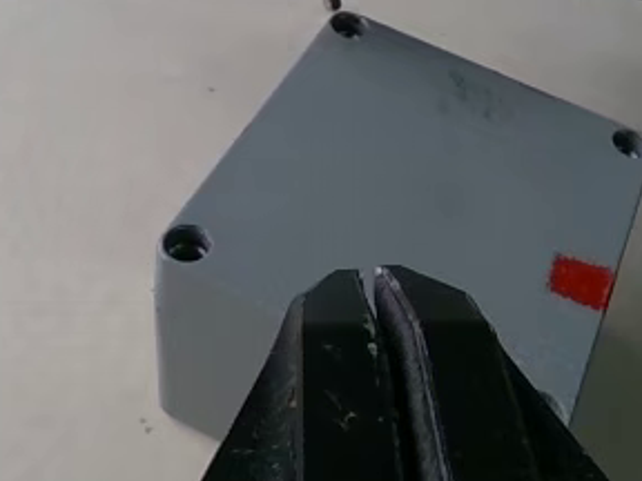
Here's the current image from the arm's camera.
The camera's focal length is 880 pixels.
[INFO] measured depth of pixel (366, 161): 0.16 m
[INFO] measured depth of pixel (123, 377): 0.19 m
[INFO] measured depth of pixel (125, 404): 0.18 m
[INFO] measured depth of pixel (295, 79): 0.17 m
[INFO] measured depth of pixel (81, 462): 0.18 m
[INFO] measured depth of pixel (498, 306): 0.14 m
